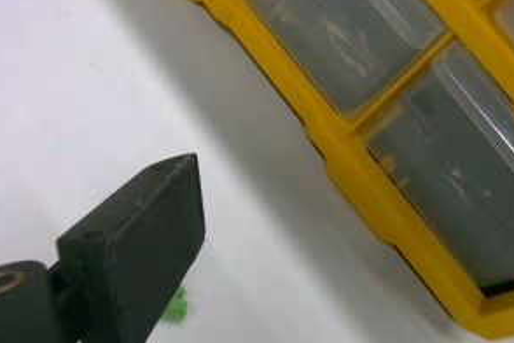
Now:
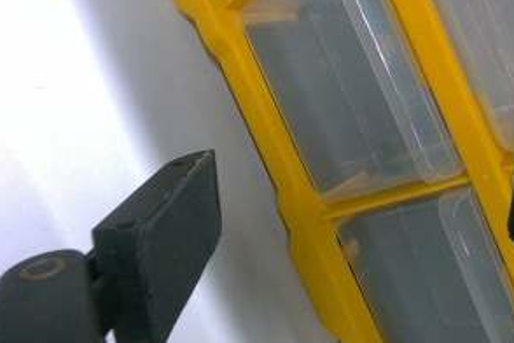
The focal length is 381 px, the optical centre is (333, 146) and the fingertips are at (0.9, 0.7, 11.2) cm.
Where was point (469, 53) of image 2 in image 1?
out of view
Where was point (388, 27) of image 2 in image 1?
out of view
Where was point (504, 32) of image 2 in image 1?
out of view
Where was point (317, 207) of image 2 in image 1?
[342, 126]
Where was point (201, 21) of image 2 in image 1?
out of view
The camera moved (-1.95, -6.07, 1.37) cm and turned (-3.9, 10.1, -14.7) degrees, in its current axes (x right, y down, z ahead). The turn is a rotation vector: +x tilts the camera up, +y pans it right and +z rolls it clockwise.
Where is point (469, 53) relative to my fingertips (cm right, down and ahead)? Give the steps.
Match in image 1: out of view, so can't triangulate
Depth: about 14.2 cm
Right of the camera = (x - centre x) * depth / focal length = (469 - 333) * 14.2 / 381 = 5.1 cm
Down from the camera = (y - centre y) * depth / focal length = (53 - 146) * 14.2 / 381 = -3.5 cm
Offset = (right, down, depth) - fingertips = (5.1, -3.5, 14.2) - (0.9, 0.7, 11.2) = (4.2, -4.2, 3.0) cm
Would the fingertips close on that exact spot? no
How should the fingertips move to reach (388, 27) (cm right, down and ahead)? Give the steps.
Match in image 1: out of view, so can't triangulate
Depth: about 14.9 cm
Right of the camera = (x - centre x) * depth / focal length = (388 - 333) * 14.9 / 381 = 2.2 cm
Down from the camera = (y - centre y) * depth / focal length = (27 - 146) * 14.9 / 381 = -4.7 cm
Offset = (right, down, depth) - fingertips = (2.2, -4.7, 14.9) - (0.9, 0.7, 11.2) = (1.3, -5.4, 3.7) cm
Would the fingertips close on that exact spot? no
